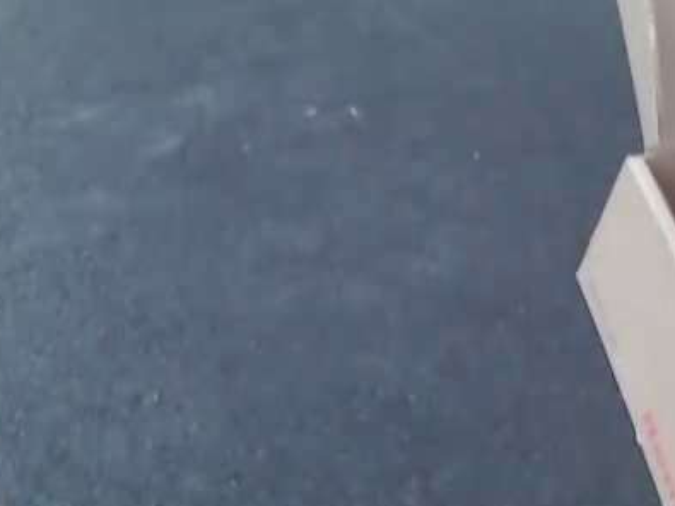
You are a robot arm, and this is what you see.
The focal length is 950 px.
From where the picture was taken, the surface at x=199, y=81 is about 45 cm away.
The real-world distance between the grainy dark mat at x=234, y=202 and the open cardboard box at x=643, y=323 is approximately 18 cm.
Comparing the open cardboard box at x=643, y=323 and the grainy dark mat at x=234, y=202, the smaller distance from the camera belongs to the open cardboard box.
